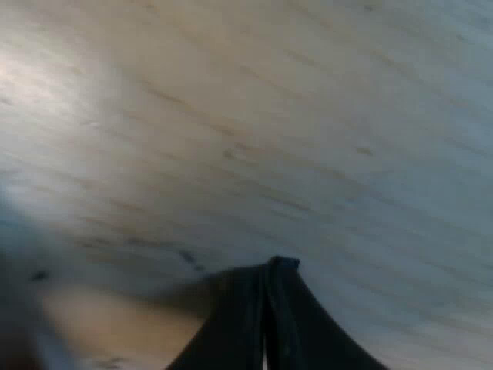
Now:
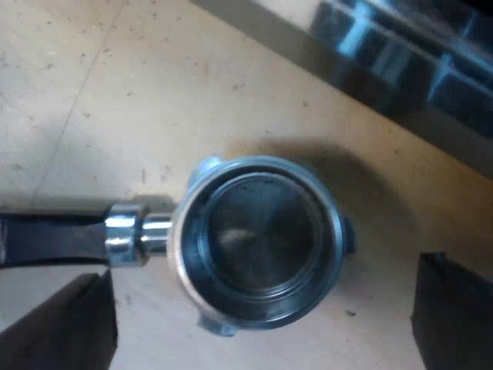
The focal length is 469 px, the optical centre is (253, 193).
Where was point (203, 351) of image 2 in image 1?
out of view
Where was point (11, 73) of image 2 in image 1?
out of view
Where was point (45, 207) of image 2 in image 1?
out of view
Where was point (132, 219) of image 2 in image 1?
out of view
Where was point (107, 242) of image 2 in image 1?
out of view
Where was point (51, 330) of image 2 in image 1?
on the gripper
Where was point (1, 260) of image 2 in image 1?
out of view
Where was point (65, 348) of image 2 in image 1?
on the gripper
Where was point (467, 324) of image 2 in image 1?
on the gripper
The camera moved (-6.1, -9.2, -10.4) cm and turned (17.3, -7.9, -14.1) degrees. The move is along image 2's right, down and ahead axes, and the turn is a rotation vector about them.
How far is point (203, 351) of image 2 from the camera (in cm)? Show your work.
In image 1: out of view, so can't triangulate
Depth by eye ≈ 20.7 cm
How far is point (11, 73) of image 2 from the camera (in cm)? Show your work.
In image 1: out of view, so can't triangulate
Depth by eye ≈ 20.6 cm
